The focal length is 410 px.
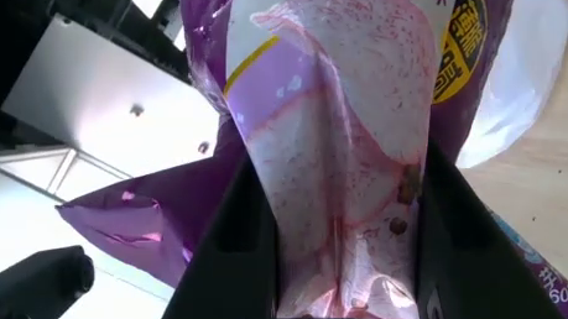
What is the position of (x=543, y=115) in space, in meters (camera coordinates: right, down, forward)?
(0.291, -0.049, 0.434)

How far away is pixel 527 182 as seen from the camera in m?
0.405

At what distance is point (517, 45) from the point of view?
427mm

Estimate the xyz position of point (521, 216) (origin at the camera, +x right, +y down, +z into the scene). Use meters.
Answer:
(0.236, 0.057, 0.389)

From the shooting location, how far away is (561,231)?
0.338 m

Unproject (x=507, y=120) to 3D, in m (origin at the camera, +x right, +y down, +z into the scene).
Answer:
(0.259, -0.045, 0.451)

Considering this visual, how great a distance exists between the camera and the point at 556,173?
37.5 cm

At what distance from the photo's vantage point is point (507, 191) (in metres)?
0.426

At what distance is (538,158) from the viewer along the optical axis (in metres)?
0.407

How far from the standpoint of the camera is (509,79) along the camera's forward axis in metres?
0.431

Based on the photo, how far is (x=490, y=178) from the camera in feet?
1.522

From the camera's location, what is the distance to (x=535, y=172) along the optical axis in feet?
1.320
